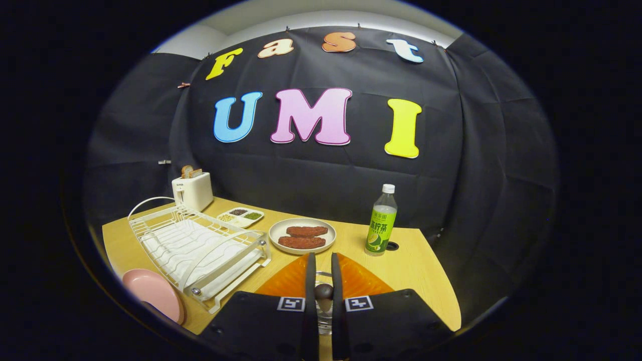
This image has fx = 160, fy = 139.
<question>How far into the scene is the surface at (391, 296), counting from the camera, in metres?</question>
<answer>Approx. 0.062 m</answer>
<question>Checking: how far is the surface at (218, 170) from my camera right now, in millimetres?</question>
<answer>Approx. 755 mm</answer>
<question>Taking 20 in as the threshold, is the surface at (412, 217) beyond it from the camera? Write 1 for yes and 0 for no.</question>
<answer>1</answer>
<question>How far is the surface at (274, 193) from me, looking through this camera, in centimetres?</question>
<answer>Approx. 73.8 cm</answer>
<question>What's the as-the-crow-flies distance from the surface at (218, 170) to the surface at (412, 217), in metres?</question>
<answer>Approx. 1.032 m</answer>
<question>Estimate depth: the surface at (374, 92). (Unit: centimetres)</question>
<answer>Approx. 59.0 cm</answer>
